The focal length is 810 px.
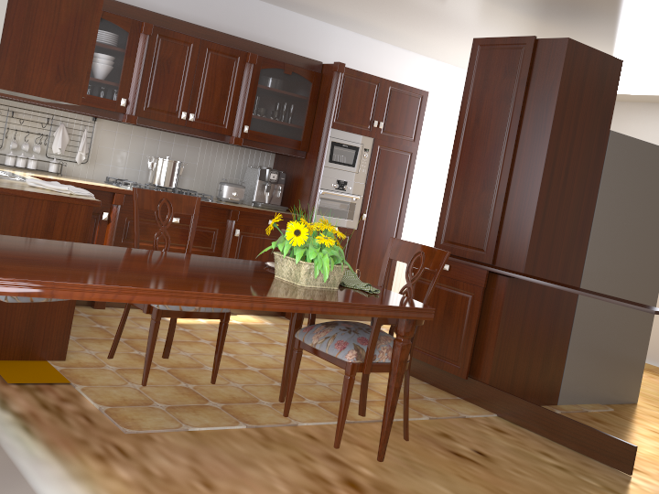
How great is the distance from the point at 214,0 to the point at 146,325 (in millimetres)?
2607

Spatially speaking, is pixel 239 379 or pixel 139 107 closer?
pixel 239 379

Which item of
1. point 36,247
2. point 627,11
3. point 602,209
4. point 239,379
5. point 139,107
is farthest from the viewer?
point 139,107

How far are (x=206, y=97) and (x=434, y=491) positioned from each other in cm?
347

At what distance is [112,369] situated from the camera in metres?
4.06

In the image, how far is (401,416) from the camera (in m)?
4.21

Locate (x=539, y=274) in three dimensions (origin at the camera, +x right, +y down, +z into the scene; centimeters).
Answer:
(124, 16, 482)

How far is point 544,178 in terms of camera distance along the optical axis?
4.70 m

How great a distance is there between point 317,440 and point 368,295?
1.07 m

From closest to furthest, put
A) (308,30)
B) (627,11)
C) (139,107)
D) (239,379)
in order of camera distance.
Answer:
1. (239,379)
2. (627,11)
3. (139,107)
4. (308,30)

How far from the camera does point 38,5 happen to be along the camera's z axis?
366 centimetres

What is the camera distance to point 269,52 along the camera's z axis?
6.02m

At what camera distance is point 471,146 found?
5.10m

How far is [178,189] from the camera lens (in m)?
6.27

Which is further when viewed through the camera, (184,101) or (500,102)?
(184,101)

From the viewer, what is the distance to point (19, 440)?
297 centimetres

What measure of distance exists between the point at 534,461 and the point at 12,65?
3.05 m

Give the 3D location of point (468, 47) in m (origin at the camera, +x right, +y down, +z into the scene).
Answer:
(1.17, -1.69, 6.74)

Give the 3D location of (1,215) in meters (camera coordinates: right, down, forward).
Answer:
(-1.52, -0.15, 3.72)

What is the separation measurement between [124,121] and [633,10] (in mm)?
3295

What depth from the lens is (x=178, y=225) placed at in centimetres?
568

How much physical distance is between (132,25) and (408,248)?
302 centimetres

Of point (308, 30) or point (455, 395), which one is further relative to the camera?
point (308, 30)
